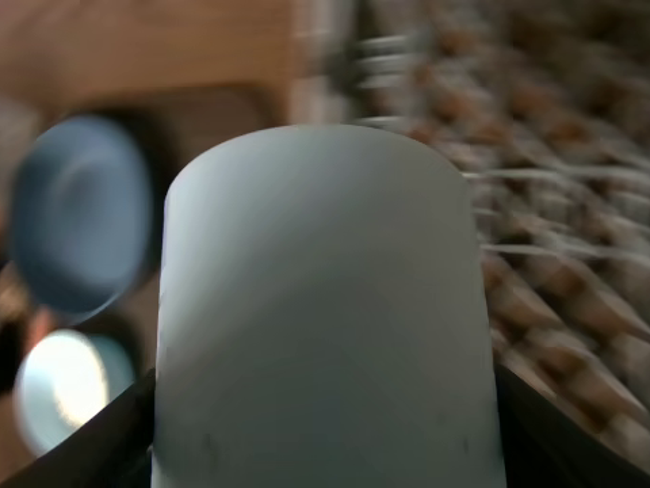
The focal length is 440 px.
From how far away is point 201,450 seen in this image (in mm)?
69

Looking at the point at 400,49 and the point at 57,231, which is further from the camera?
the point at 57,231

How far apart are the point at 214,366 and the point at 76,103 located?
21.59 inches

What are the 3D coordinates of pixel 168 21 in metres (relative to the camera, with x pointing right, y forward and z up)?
(-0.165, 0.464, 0.235)

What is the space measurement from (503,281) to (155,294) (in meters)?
0.335

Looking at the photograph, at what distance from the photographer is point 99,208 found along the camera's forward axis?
19.19 inches

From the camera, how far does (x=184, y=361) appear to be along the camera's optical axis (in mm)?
76

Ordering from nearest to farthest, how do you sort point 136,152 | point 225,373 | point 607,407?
point 225,373 < point 607,407 < point 136,152

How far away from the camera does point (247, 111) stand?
420 millimetres

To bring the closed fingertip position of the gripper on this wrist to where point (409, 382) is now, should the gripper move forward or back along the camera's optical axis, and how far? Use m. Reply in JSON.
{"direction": "back", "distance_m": 0.026}

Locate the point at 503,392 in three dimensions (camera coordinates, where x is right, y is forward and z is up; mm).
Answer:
(37, 89, -31)

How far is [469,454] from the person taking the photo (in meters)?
0.072

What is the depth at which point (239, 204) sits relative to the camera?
79mm

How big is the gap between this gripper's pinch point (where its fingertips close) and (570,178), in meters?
0.280

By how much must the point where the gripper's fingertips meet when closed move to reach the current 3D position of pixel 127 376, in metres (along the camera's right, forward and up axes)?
(-0.207, 0.365, -0.103)

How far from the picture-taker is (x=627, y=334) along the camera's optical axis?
0.288m

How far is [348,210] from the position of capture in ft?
0.246

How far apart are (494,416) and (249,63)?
1.353 ft

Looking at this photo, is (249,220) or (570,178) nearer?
(249,220)

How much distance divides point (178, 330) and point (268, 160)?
1.36 inches

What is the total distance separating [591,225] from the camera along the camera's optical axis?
0.978 feet

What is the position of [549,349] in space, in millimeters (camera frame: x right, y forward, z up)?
(162, 313, -76)

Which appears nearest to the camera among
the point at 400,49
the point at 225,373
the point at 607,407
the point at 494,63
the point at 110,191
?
the point at 225,373

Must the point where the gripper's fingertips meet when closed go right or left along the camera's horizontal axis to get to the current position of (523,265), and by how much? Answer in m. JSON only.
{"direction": "right", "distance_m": 0.143}

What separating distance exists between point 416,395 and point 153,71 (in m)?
0.492

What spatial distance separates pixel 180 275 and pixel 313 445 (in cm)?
3.9
